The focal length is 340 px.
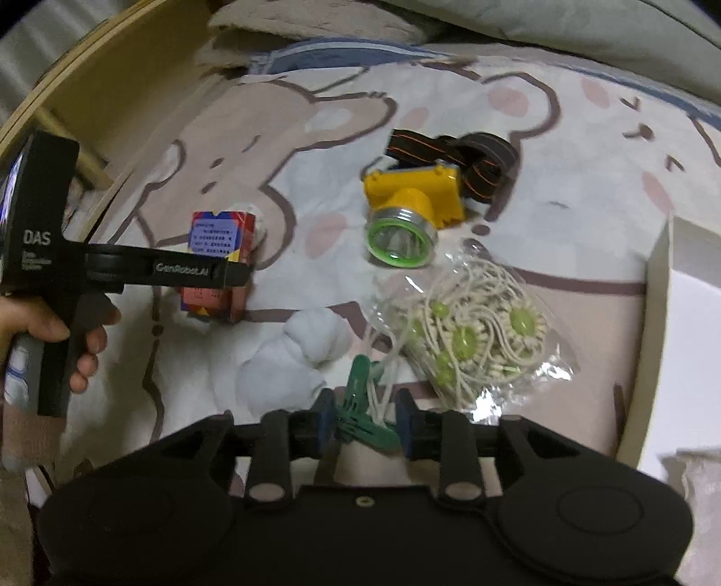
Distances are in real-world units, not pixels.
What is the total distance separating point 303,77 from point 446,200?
0.376 metres

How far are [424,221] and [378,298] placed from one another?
0.062m

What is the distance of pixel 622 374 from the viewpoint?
15.7 cm

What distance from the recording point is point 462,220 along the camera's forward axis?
0.247 meters

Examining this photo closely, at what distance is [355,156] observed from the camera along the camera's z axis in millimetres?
319

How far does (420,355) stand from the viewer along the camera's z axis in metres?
0.181

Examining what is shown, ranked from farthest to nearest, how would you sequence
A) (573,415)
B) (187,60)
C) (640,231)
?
(187,60)
(640,231)
(573,415)

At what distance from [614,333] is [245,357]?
0.845ft

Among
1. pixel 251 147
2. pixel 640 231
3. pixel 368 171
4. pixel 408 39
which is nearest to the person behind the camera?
pixel 640 231

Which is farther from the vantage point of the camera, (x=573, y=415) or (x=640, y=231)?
(x=640, y=231)

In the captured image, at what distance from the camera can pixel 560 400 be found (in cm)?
16.5

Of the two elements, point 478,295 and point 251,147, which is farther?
point 251,147

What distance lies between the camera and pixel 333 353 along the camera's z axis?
0.670 ft

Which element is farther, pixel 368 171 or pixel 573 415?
pixel 368 171

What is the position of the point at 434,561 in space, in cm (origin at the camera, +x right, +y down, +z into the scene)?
(1.0, 3.8, 4.0)

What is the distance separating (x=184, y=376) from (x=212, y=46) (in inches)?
28.82

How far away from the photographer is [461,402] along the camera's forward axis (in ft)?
0.554

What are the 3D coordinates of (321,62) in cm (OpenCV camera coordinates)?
(-7.3, -39.5, 41.8)

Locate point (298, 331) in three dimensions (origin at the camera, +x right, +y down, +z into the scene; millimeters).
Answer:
(-41, 11, 196)

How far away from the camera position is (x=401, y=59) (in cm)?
37.0

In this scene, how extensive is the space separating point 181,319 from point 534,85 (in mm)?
427

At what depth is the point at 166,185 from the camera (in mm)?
389
